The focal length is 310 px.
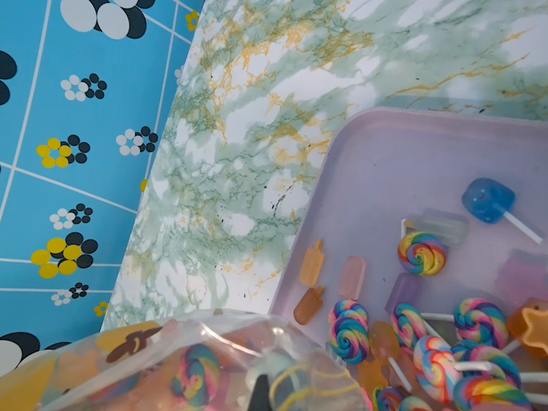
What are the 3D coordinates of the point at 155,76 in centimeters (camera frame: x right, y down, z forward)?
(-21.3, -21.6, 55.2)

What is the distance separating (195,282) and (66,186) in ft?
1.061

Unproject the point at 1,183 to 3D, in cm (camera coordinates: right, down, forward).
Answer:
(-41.5, -3.1, 45.4)

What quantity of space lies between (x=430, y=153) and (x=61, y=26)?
0.528 metres

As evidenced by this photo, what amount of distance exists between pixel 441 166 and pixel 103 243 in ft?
1.899

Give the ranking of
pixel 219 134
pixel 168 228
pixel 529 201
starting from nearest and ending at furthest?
pixel 529 201 → pixel 219 134 → pixel 168 228

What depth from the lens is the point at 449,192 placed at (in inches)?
7.52

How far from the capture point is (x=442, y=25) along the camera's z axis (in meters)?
0.220

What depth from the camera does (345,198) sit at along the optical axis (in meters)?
0.239

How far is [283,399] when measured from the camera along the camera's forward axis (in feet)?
0.257

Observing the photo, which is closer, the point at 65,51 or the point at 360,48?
the point at 360,48

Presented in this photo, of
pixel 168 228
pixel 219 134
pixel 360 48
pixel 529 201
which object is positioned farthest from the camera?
pixel 168 228

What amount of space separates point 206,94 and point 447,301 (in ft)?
1.194

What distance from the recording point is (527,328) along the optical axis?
145 mm

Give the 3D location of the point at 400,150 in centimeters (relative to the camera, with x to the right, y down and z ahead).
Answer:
(8.7, -3.5, 21.7)

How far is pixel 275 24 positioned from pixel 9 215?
18.99 inches

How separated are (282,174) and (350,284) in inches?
4.65

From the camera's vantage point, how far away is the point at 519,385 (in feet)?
0.434

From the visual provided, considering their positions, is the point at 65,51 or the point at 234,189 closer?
the point at 234,189

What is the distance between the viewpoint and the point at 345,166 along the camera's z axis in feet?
0.805

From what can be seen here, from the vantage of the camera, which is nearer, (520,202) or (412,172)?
(520,202)

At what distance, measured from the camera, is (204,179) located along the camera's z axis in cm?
38.2

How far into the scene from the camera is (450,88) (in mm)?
207
